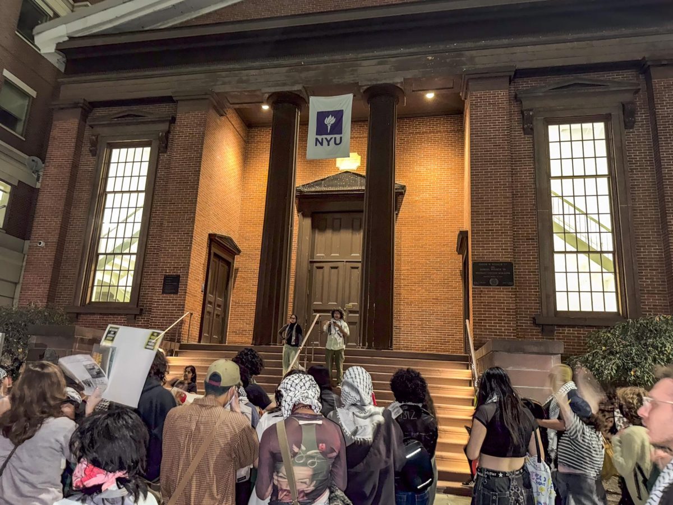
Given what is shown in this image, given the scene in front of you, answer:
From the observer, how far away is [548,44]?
12.6 m

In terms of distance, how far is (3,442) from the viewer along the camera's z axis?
303 centimetres

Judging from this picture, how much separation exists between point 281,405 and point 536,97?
12008 millimetres

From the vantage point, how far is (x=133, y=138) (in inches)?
586

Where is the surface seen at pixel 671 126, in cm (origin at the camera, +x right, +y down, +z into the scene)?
(766, -288, 1151)

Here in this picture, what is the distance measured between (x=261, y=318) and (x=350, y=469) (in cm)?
1001

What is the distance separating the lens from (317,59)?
1401cm

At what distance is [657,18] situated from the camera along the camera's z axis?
12047 mm

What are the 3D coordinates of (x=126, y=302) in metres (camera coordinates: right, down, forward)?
(-5.75, 1.37, 13.75)

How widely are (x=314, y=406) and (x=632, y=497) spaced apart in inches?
97.9

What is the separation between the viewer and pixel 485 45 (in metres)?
13.0

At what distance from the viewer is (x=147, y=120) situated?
14.8 metres

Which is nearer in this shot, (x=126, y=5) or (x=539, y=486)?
(x=539, y=486)

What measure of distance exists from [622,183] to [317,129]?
7.44 metres

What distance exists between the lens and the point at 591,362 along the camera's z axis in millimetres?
9523

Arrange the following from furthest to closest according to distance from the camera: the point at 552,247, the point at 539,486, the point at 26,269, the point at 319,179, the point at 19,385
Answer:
the point at 319,179
the point at 26,269
the point at 552,247
the point at 539,486
the point at 19,385

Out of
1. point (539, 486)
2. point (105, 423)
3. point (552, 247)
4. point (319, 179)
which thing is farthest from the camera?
point (319, 179)

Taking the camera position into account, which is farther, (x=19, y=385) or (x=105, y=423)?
(x=19, y=385)

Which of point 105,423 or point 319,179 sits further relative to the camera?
point 319,179

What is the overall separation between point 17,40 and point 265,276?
11.3 m

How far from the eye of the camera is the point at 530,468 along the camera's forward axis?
3607 mm

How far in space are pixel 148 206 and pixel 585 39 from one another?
483 inches

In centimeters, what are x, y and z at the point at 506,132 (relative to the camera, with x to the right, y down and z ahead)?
(419, -296, 1241)
